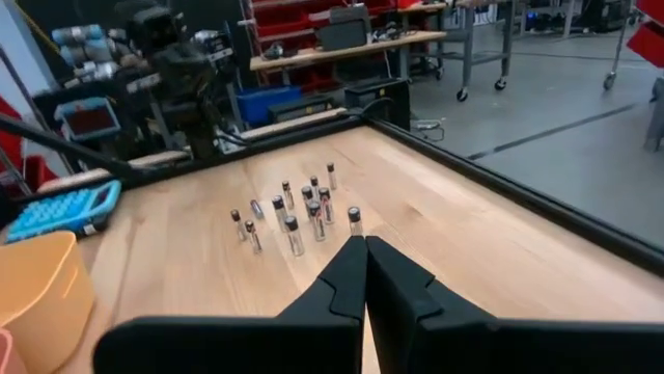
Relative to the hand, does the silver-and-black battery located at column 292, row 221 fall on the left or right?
Going by the photo, left.
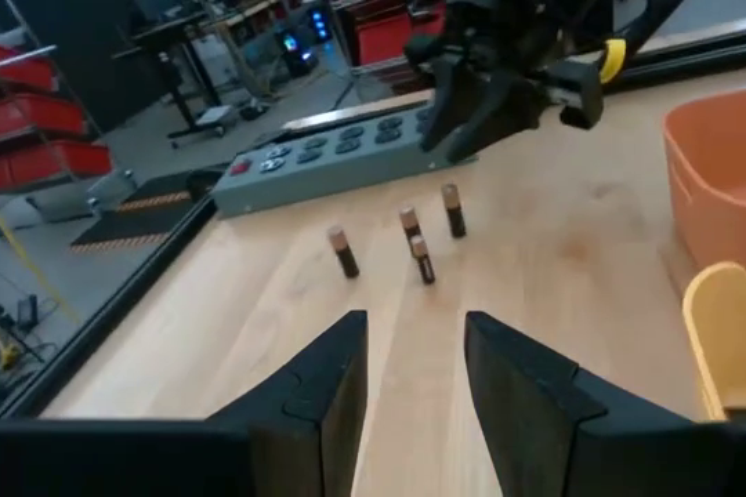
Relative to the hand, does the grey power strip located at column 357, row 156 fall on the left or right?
Going by the photo, left.
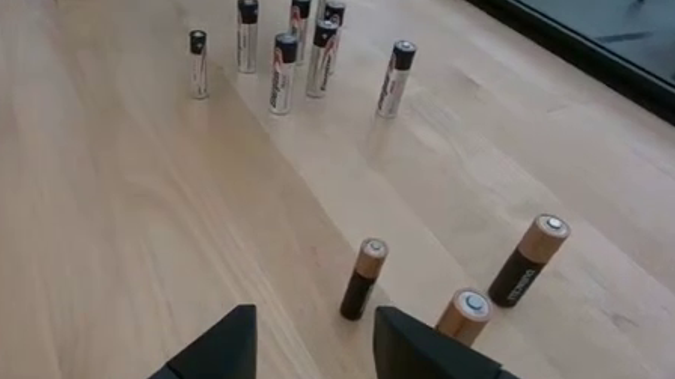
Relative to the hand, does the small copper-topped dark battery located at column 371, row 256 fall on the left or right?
Going by the photo, right.
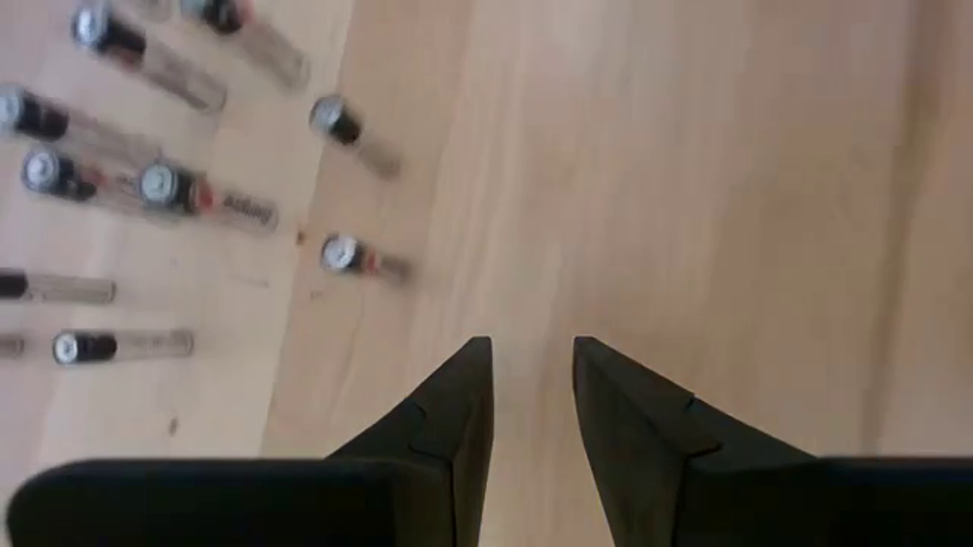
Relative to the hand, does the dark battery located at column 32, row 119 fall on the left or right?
Going by the photo, left.
